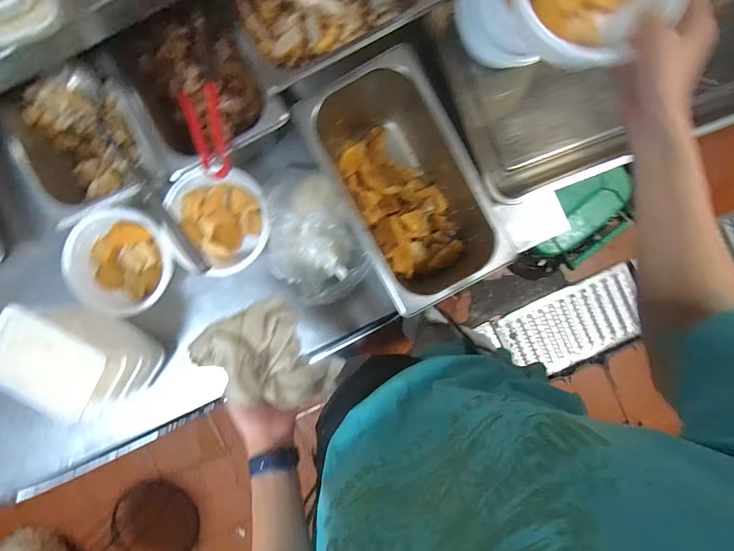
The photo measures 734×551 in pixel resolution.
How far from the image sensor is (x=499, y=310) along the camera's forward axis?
1415 mm

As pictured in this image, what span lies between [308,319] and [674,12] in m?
0.598

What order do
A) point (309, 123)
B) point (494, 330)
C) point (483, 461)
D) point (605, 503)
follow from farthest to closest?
1. point (494, 330)
2. point (309, 123)
3. point (483, 461)
4. point (605, 503)

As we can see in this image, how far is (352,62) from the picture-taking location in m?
0.514

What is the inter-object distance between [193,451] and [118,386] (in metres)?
1.192

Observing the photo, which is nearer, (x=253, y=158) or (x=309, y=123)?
(x=309, y=123)

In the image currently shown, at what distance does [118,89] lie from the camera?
0.500 metres

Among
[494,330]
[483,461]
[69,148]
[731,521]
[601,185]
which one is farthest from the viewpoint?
[494,330]

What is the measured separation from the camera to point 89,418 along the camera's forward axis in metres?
0.535

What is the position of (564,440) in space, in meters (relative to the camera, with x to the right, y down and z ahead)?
(0.140, 0.117, 0.258)

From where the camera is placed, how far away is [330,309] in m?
0.647

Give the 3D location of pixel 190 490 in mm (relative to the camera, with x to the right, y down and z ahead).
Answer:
(-750, 911, 1545)

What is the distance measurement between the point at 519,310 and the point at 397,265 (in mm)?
1057

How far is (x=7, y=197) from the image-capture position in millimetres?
676

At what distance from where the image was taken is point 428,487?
297 millimetres

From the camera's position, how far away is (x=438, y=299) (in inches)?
19.42

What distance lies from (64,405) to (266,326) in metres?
0.331

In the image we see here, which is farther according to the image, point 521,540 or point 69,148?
point 69,148

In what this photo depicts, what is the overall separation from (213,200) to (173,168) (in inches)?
4.57

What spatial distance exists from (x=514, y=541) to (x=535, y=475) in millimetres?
46

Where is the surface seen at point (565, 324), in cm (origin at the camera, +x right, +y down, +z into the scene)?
(80.4, 19.6, 147.5)

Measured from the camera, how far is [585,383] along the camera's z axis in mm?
1505

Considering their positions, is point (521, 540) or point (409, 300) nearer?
point (521, 540)
